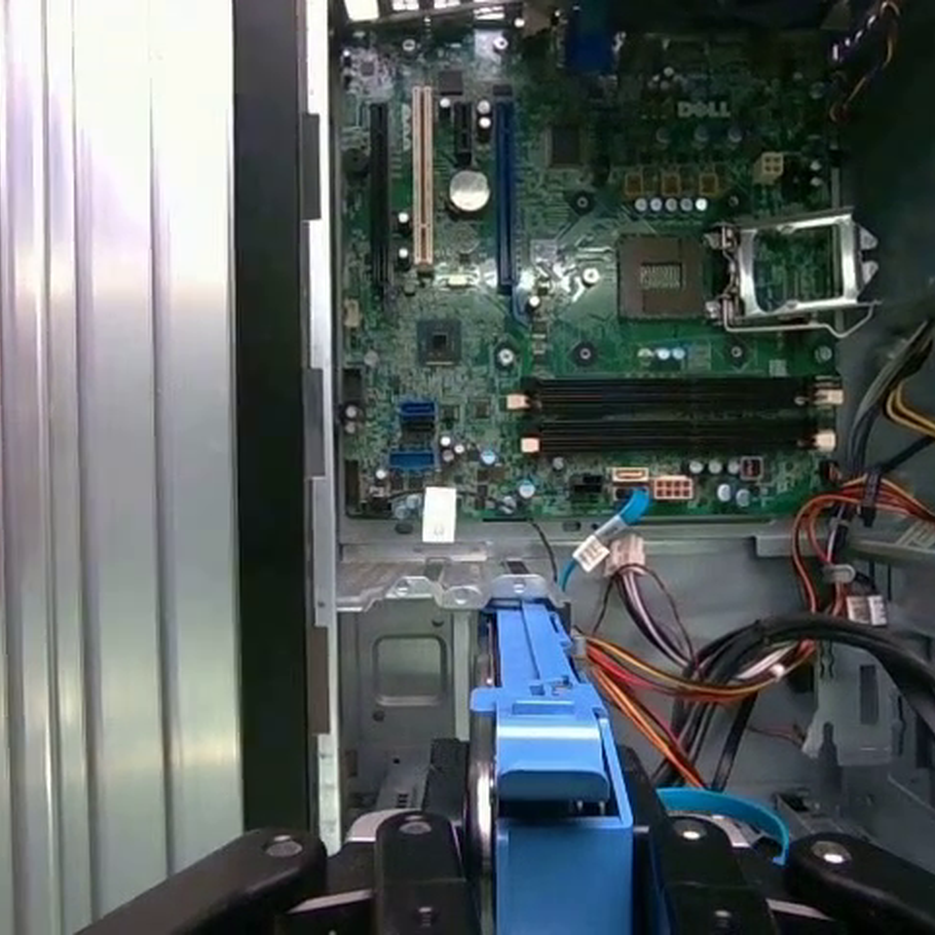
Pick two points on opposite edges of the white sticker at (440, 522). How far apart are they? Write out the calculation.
Real span ≈ 2.4 cm
Endpoints: (440, 487), (440, 542)
Apparent span = 542 - 487 = 55 px
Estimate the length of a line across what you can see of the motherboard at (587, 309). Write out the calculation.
Real span ≈ 23.1 cm
Endpoints: (586, 41), (589, 514)
Apparent span = √((589 - 586)² + (514 - 41)²) = 473 px
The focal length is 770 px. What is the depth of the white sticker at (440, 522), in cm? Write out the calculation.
Depth = focal length · real span / apparent span = 770 · 2.4 / 55 = 33.6 cm
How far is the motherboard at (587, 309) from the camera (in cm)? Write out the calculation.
Depth = focal length · real span / apparent span = 770 · 23.1 / 473 = 37.6 cm
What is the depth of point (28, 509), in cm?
39.6
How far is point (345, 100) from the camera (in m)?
0.378
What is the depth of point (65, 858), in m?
0.394
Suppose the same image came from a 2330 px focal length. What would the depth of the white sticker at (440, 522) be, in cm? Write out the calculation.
Depth = focal length · real span / apparent span = 2330 · 2.4 / 55 = 101.7 cm
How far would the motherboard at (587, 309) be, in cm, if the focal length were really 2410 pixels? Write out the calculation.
Depth = focal length · real span / apparent span = 2410 · 23.1 / 473 = 117.7 cm
